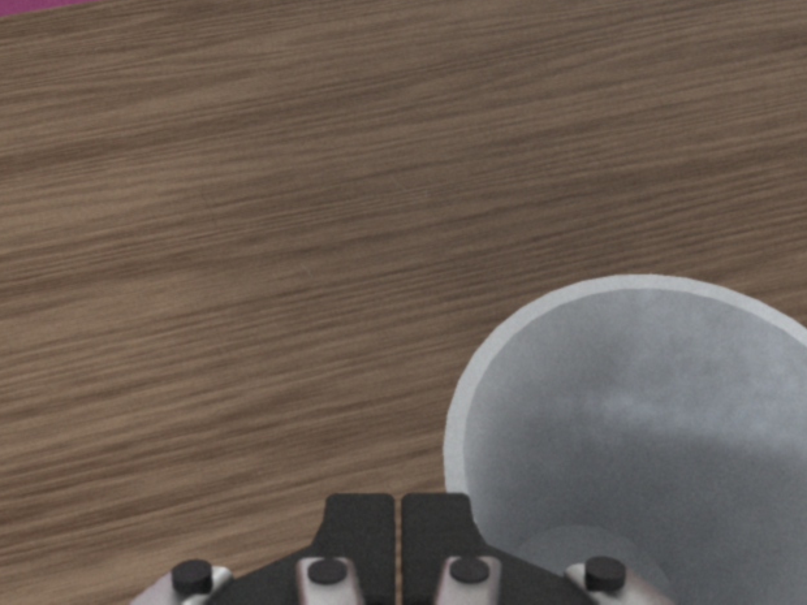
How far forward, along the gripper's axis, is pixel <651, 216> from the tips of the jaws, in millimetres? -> 163 mm.
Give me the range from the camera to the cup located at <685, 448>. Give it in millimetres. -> 180 mm.
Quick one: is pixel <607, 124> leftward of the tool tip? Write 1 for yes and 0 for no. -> 0
